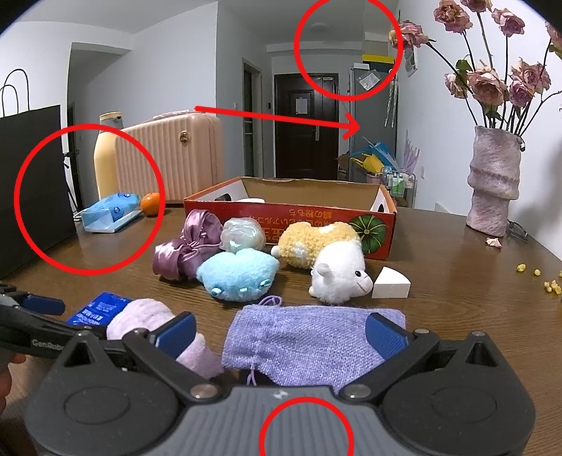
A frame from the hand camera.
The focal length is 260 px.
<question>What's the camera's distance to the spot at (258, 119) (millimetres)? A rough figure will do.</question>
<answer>About 3801 millimeters from the camera.</answer>
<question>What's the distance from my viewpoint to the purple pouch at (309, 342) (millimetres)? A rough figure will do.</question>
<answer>It's 175 millimeters away.</answer>
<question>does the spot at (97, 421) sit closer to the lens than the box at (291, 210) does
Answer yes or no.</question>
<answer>yes</answer>
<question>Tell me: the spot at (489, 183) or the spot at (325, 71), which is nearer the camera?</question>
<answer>That's the spot at (489, 183).</answer>
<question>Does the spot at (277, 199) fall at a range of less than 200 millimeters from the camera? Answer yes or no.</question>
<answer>no</answer>
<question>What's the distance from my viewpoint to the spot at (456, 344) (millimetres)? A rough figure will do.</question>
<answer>Roughly 75 millimeters.</answer>
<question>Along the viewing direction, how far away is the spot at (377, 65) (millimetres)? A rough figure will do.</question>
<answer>It's about 2316 millimeters away.</answer>
